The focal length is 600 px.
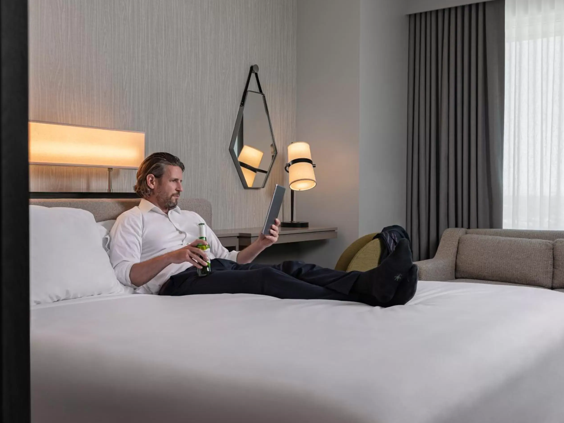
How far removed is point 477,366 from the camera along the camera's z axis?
1.44 m

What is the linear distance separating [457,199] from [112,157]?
3084 mm

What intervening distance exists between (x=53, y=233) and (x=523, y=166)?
12.4 ft

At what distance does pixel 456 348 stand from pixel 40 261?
1.62 m

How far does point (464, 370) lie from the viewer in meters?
1.38

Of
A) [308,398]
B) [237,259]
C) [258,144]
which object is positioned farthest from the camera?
[258,144]

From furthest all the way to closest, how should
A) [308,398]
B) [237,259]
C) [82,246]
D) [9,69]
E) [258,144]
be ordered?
[258,144], [237,259], [82,246], [308,398], [9,69]

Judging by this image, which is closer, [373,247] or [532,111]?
[373,247]

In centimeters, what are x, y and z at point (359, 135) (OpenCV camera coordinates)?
(61, -60, 472)

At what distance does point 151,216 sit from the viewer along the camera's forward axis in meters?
2.95

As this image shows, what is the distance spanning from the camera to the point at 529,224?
4.79 m

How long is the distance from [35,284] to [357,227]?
114 inches

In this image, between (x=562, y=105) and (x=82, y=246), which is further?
(x=562, y=105)

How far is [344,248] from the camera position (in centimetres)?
481

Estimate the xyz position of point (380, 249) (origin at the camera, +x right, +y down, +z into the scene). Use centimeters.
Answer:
(56, 21, 336)

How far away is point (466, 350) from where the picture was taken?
1473 mm

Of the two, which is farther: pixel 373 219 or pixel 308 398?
pixel 373 219

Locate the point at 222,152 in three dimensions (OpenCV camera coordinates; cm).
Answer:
(-43, -42, 431)

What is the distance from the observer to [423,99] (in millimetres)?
5237

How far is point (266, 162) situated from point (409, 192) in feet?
4.75

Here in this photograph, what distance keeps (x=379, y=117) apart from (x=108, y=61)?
233cm

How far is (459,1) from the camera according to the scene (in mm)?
4955

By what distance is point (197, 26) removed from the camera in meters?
4.11
